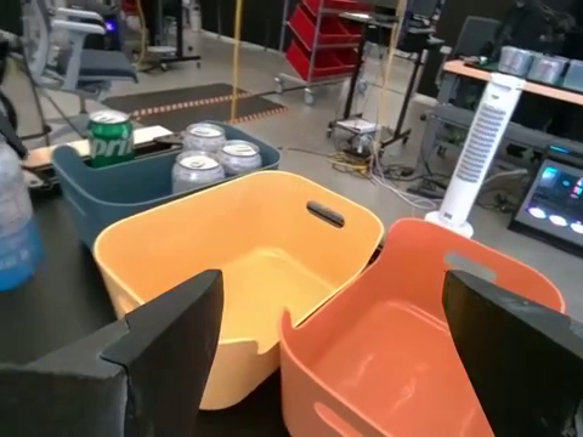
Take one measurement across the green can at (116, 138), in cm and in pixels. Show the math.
Actual size ≈ 6.0 cm
Endpoints: (89, 138), (132, 138)
Apparent size = 132 - 89 = 43 px
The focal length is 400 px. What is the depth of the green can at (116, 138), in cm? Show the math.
Distance = focal length * actual size / apparent size = 400 * 6.0 / 43 = 55.8 cm
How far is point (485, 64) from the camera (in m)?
2.476
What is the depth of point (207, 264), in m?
0.491
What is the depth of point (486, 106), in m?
1.989
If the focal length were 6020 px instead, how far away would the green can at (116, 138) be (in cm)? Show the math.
Distance = focal length * actual size / apparent size = 6020 * 6.0 / 43 = 840.0 cm
